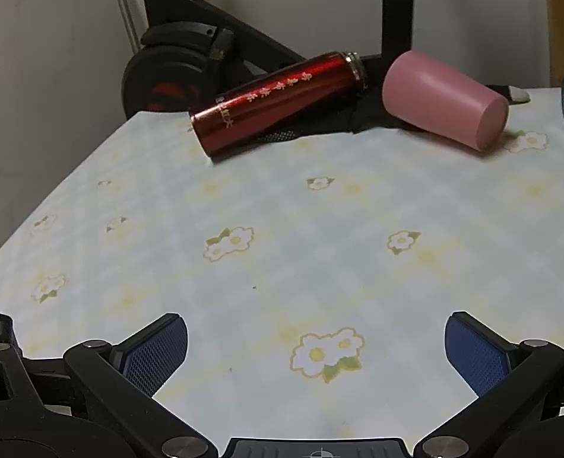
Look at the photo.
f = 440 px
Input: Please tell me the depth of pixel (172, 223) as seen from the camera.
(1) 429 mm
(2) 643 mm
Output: (1)
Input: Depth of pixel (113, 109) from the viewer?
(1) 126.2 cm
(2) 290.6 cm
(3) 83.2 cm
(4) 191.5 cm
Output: (1)
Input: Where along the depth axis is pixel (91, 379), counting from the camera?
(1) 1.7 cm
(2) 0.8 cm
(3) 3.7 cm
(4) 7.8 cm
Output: (4)
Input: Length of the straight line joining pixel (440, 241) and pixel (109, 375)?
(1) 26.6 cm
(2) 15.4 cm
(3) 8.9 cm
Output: (1)
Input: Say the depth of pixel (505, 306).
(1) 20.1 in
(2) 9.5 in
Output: (2)
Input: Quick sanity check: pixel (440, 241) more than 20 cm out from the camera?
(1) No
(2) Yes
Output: (2)
